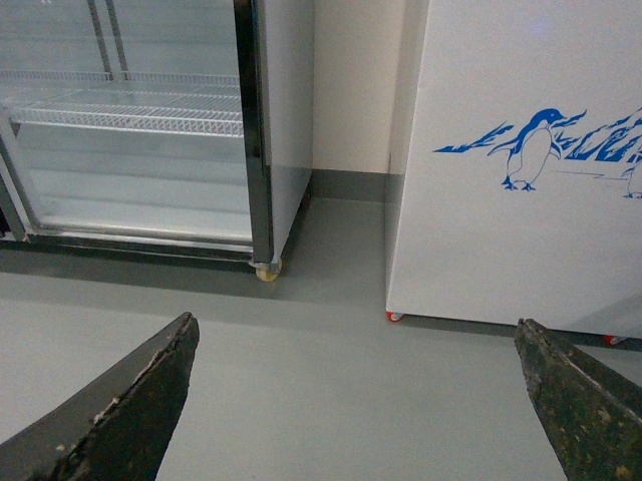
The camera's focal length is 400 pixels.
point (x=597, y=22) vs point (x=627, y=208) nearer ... point (x=597, y=22)
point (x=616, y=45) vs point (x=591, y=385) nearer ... point (x=591, y=385)
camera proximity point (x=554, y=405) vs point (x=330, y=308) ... point (x=554, y=405)
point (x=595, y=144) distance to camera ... 528 mm
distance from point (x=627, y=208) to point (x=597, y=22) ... 259 mm
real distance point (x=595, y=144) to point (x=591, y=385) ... 575 mm
